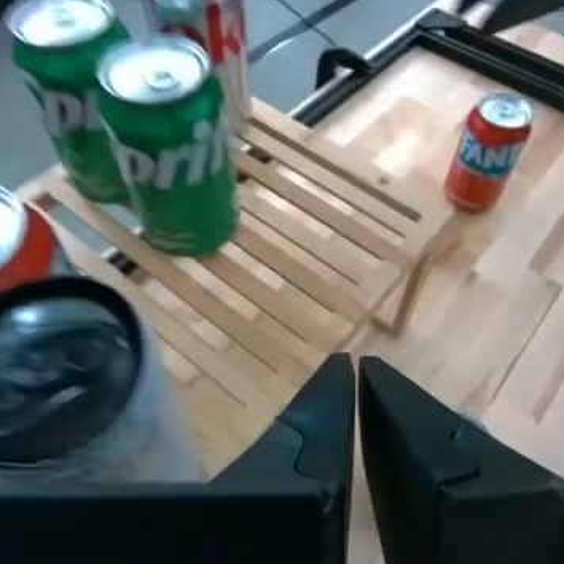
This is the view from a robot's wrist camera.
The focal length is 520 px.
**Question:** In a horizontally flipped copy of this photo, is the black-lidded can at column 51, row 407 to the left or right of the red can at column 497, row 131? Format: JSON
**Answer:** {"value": "right"}

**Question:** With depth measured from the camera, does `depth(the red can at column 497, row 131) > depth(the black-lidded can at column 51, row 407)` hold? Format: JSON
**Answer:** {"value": "yes"}

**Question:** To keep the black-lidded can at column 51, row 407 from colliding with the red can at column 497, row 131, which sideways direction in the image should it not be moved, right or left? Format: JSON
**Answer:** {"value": "right"}

